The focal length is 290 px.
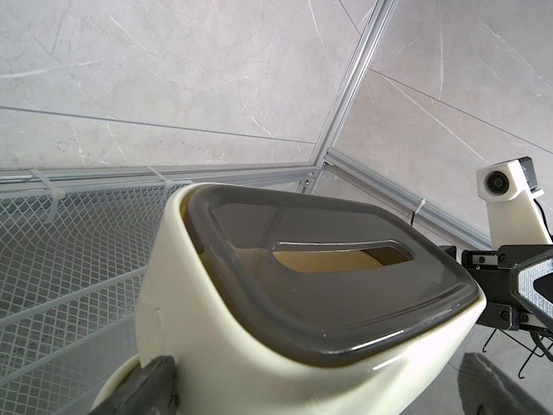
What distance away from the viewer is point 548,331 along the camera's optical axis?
0.597 feet

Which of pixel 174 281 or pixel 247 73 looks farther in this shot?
pixel 247 73

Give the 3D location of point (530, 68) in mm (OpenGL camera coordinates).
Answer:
(506, 261, -515)

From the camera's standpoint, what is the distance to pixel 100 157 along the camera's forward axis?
332mm

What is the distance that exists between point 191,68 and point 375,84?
482 millimetres

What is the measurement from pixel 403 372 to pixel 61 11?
32.3cm

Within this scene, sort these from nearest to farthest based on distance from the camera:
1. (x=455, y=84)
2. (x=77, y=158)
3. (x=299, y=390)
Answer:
(x=299, y=390) < (x=77, y=158) < (x=455, y=84)

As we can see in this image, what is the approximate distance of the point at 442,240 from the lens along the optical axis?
0.638m

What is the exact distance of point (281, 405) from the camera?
3.59 inches

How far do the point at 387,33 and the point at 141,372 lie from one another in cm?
75.7

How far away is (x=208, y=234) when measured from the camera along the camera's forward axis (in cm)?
11.9

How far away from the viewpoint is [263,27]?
1.335 ft

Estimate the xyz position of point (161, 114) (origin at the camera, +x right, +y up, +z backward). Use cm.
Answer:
(-12.8, 9.9, -35.7)

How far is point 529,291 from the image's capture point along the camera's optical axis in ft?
0.540

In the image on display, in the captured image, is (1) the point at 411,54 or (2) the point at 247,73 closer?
(2) the point at 247,73

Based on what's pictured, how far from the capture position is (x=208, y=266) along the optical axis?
10.9cm

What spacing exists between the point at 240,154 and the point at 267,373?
44.3cm
